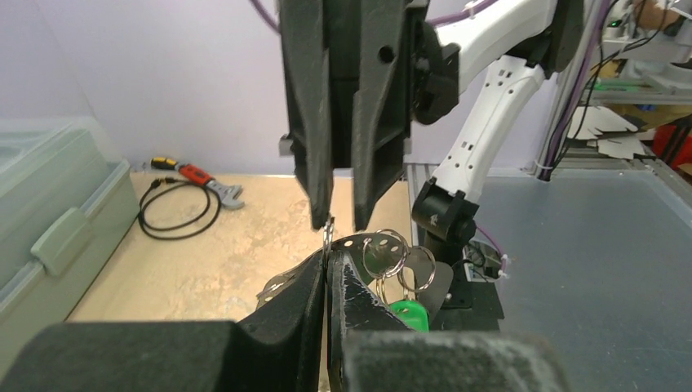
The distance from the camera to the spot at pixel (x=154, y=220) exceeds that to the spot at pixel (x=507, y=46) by 317 mm.
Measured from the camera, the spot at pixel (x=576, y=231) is 639 mm away.
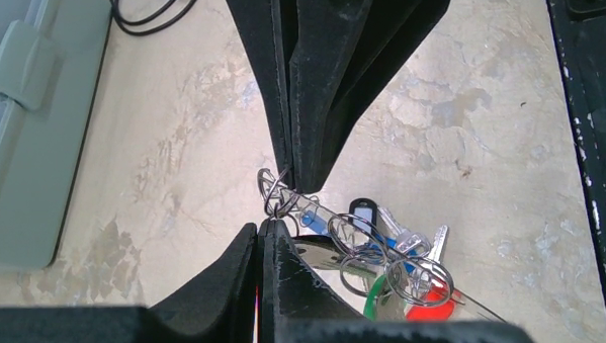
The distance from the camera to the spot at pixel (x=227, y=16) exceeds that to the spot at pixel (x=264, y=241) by 396 mm.
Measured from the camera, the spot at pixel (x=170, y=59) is 537 mm away.
